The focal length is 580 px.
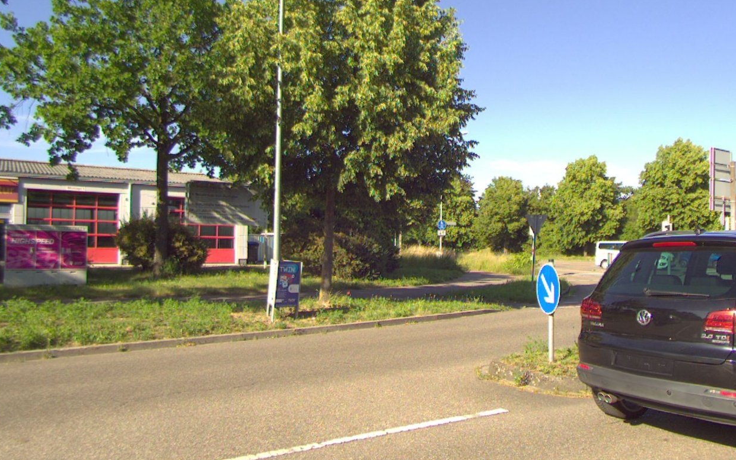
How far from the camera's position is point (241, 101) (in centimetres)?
1270

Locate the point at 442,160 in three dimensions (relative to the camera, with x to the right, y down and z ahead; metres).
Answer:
(1.74, -1.54, 13.53)

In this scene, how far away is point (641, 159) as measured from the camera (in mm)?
61775

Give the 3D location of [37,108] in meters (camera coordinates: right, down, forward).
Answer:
(-8.80, -3.11, 15.87)

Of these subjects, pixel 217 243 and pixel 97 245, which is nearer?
pixel 97 245

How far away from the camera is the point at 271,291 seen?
38.0ft

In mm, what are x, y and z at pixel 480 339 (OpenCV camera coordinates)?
(1878, 1765, 9687)

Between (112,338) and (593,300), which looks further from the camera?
(112,338)

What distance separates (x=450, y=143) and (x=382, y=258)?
10.2m

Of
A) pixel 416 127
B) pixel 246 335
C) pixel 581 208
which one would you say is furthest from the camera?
pixel 581 208

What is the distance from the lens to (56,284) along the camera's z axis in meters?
16.1

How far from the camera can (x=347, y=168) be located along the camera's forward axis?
12973 mm

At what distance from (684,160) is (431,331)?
58.3 m

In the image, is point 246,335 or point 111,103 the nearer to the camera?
point 246,335

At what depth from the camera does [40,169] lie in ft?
90.5

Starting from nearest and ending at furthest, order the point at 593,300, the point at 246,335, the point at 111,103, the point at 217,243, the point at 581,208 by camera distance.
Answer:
the point at 593,300 → the point at 246,335 → the point at 111,103 → the point at 217,243 → the point at 581,208

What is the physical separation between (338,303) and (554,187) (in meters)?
63.5

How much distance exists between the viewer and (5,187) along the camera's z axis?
27.0 m

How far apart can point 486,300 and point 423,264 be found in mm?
13448

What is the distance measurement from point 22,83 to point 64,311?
1017 centimetres

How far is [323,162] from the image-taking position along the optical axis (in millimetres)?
13688

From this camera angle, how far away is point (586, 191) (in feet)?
220

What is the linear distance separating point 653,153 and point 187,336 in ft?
209
